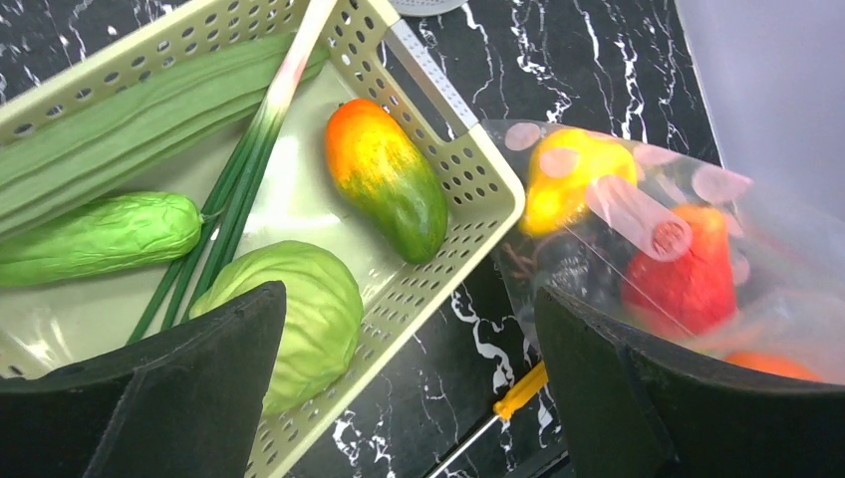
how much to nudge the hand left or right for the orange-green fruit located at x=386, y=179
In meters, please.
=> 0.016m to the left
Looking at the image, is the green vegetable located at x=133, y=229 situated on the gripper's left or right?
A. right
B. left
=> B. left
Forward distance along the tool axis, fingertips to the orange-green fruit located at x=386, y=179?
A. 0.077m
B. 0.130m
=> B. 0.130m
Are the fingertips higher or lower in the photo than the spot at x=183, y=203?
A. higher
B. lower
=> B. lower
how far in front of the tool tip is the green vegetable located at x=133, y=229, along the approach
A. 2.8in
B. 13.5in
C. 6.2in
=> A. 2.8in
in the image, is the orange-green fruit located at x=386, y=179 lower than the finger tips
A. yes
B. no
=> B. no
